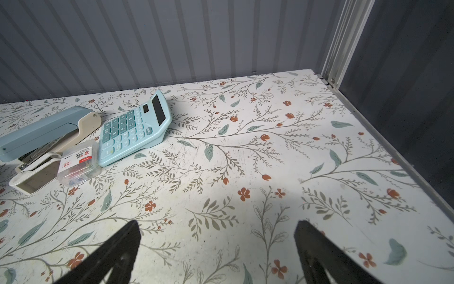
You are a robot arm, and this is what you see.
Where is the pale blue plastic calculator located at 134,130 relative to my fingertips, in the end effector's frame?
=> Left by 16.0 centimeters / down by 3.1 centimeters / forward by 20.5 centimeters
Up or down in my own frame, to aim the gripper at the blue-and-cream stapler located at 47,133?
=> Down
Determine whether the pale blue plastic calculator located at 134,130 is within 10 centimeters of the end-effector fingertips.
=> No
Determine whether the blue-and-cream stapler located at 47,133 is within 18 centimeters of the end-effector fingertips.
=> No
